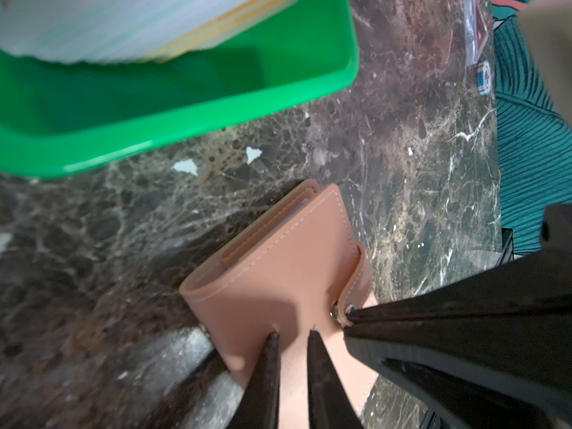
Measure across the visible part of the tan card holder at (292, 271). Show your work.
Real span ≈ 7.9 cm
Edge pixels: (226, 364), (371, 272)
Apparent span = √((371 − 226)² + (364 − 272)²) = 172 px
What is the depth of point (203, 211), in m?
0.090
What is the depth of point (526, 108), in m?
0.416
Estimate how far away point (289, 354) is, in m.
0.098
